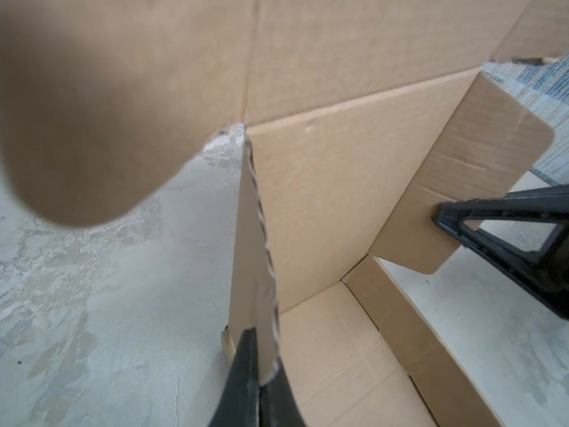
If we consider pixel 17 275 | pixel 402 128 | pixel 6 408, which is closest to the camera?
pixel 402 128

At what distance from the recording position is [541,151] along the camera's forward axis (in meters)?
0.147

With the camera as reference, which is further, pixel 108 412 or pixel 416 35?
pixel 108 412

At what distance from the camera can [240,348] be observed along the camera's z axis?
8.1 centimetres

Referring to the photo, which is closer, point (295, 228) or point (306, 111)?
point (306, 111)

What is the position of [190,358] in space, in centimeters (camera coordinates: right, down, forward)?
(-8.1, 11.6, 20.0)

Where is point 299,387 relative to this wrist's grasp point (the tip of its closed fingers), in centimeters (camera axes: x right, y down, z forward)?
(2.2, 8.6, 10.7)

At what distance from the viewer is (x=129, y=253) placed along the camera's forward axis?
0.237 m

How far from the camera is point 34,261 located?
21.0cm

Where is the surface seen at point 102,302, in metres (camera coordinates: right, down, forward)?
(-0.170, 0.077, 0.206)

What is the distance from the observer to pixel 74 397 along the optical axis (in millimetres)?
166

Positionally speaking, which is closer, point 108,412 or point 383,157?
point 383,157

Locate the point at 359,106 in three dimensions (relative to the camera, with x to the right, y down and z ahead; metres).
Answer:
(0.027, -0.037, 0.090)

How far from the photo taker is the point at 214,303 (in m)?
0.231

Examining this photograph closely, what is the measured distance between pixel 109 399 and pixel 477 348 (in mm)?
347

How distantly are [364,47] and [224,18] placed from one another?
44 mm

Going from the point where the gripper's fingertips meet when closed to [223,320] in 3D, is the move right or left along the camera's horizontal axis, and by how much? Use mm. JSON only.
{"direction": "left", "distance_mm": 49}

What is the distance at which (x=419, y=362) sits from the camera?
217 millimetres

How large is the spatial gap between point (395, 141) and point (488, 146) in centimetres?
6.8

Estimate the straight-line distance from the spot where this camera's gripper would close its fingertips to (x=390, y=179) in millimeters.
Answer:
114

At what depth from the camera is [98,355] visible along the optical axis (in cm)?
18.4

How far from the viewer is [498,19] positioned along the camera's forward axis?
4.13 inches

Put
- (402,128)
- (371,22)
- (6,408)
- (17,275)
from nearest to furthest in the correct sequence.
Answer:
(371,22), (402,128), (6,408), (17,275)

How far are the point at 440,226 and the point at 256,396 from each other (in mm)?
164

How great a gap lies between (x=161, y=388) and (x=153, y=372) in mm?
13

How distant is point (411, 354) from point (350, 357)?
0.166 feet

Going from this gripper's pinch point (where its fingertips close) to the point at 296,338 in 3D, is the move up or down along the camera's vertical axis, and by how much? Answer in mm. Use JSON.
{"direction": "down", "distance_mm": 56}
